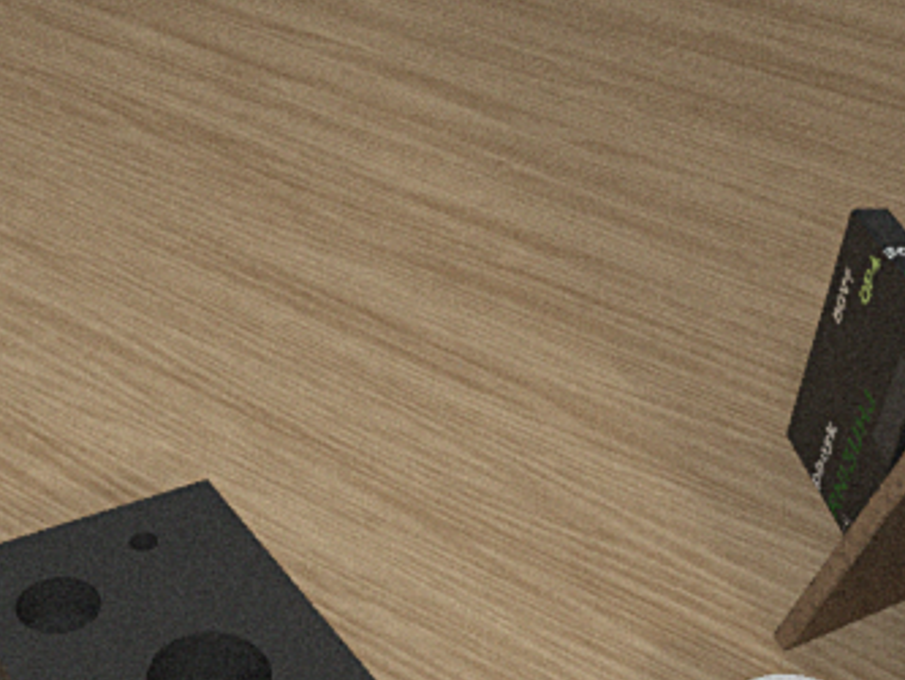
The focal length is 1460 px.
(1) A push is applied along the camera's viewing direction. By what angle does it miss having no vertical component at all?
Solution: 31 degrees
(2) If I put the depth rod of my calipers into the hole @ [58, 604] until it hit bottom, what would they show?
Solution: 0.9 centimeters
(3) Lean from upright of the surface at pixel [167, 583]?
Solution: 90 degrees
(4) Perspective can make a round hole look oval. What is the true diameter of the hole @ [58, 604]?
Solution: 1.5 centimeters
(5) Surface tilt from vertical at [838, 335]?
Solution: 0 degrees
